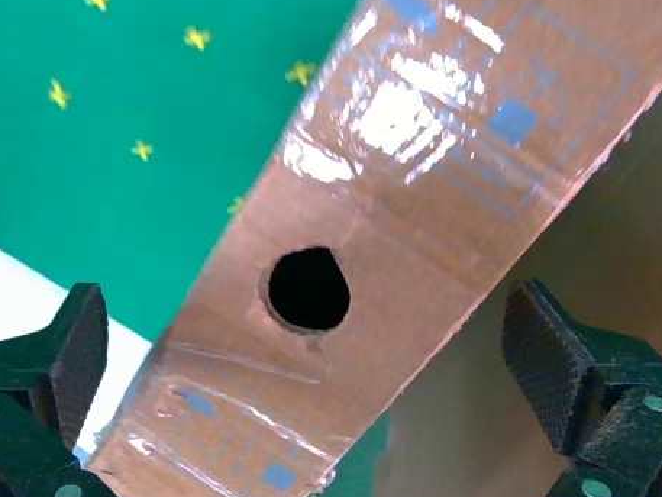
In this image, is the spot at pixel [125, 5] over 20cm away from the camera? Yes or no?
Yes
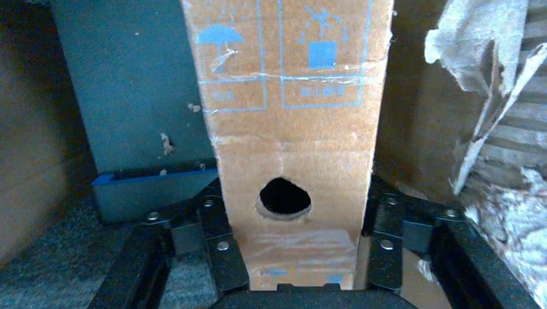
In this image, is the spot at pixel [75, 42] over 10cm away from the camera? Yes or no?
Yes
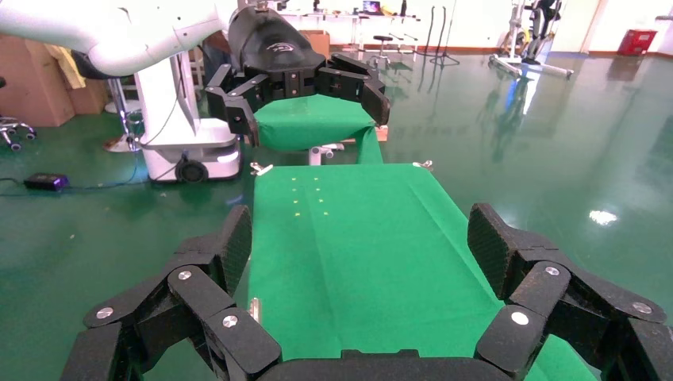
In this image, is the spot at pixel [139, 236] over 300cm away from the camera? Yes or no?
No
